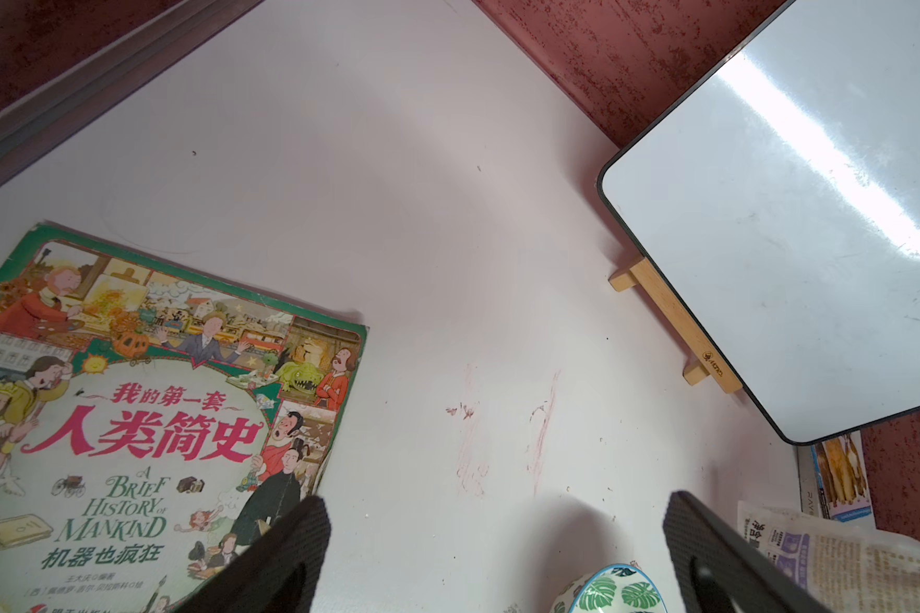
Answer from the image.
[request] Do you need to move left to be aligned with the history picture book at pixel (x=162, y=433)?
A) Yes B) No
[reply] A)
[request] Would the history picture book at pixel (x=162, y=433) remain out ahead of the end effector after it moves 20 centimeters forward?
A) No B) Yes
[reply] A)
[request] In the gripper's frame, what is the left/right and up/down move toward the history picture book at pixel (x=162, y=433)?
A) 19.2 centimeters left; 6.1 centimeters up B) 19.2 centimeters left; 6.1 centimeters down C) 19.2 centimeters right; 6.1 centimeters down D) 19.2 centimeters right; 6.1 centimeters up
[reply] B)
